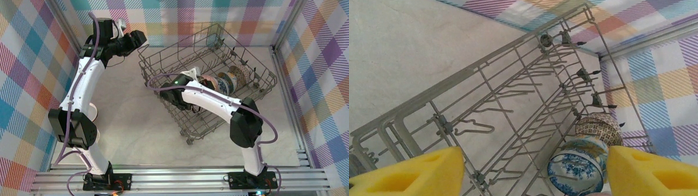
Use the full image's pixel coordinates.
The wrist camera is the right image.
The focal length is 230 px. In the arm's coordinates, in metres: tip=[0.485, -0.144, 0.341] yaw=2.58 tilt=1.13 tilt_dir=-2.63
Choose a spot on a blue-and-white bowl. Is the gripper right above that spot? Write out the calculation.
Blue-and-white bowl: pixel (577, 172)
Where the gripper would land: (359, 178)
Gap right in the picture ≈ 0.333 m
Gap up in the picture ≈ 0.012 m
Picture right, in the arm's axes = (cos(yaw), sin(yaw)) = (cos(2.58), sin(2.58)) = (-0.846, 0.533)
Picture up, in the arm's axes = (-sin(yaw), cos(yaw)) = (-0.533, -0.846)
Move = gap right × picture right + gap up × picture up = 0.333 × (-0.846, 0.533) + 0.012 × (-0.533, -0.846) = (-0.288, 0.167) m
Target = tip + move = (0.485, -0.144) + (-0.288, 0.167) = (0.197, 0.023) m
Length of the move = √((-0.288)² + 0.167²) = 0.333 m
Lined up (within 0.02 m)? 0.333 ≥ 0.02, so no
